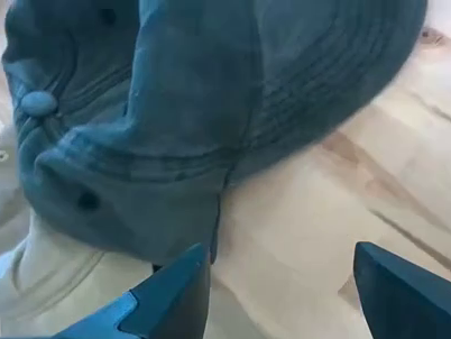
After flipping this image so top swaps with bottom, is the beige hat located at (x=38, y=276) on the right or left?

left

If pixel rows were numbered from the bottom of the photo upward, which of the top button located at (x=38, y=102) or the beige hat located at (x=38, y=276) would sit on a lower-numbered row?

the beige hat

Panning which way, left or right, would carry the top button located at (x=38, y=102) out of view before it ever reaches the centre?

right

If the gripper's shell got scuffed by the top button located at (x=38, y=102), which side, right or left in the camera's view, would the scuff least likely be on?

right

